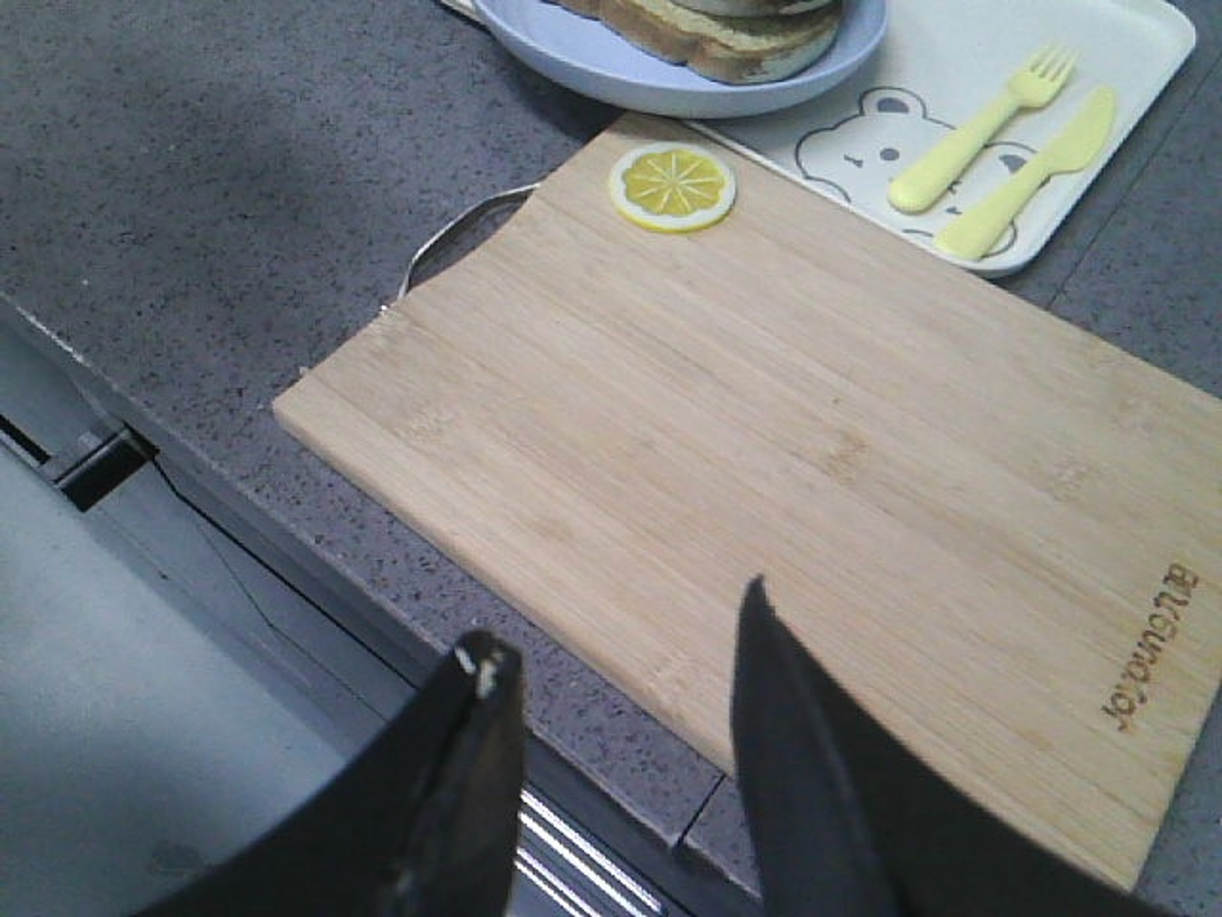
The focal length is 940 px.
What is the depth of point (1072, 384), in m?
0.38
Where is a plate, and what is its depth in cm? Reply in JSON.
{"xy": [558, 42], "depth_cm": 48.4}
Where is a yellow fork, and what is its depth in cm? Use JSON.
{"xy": [1033, 86], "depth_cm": 49.7}
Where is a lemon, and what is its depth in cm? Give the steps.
Location: (669, 186)
Edge pixels: (608, 187), (736, 187)
Size in pixels = 736 - 608 = 128 px
True size ~ 5.9 cm
Depth = focal length * true size / size in pixels = 940 * 5.9 / 128 = 43.3 cm
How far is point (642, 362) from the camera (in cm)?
38.1
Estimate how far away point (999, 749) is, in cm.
29.9
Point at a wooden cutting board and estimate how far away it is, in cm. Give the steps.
Location: (631, 421)
Edge pixels: (407, 296), (1207, 703)
Size in pixels = sqrt((1207 - 407)**2 + (703 - 296)**2) = 898 px
True size ~ 32.7 cm
Depth = focal length * true size / size in pixels = 940 * 32.7 / 898 = 34.2 cm
